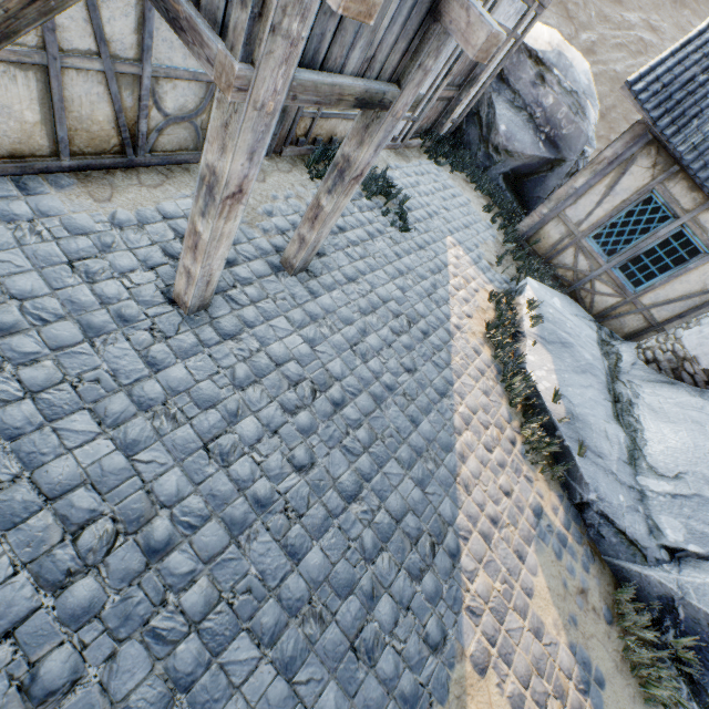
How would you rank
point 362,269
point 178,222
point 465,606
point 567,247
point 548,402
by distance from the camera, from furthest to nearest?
1. point 567,247
2. point 548,402
3. point 362,269
4. point 178,222
5. point 465,606

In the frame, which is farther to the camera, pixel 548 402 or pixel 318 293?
pixel 548 402

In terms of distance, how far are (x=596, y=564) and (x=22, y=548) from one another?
614 centimetres

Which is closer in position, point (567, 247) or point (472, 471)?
point (472, 471)

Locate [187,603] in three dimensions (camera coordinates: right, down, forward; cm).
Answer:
(-116, 173, 246)

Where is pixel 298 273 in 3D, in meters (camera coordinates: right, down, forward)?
(-0.70, -1.01, 4.41)

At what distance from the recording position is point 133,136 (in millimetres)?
3643

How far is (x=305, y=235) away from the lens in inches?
154

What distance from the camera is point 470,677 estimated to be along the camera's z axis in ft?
10.6

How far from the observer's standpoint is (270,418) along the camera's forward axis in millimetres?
3385

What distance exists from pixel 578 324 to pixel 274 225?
6.27 m

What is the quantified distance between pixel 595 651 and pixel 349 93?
6.13 m

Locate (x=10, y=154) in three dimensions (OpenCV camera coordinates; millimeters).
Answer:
(-2975, -1730, 3066)

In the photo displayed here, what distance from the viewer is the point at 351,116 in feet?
18.7

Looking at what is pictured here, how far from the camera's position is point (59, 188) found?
132 inches

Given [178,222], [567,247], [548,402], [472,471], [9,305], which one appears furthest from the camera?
[567,247]

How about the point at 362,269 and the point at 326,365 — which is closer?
the point at 326,365

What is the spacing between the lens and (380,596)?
3145 mm

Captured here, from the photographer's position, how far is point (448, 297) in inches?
234

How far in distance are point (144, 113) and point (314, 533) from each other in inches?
170

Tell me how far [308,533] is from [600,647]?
3.94 m

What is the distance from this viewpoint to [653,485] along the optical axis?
5.21m

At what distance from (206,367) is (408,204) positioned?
16.8ft
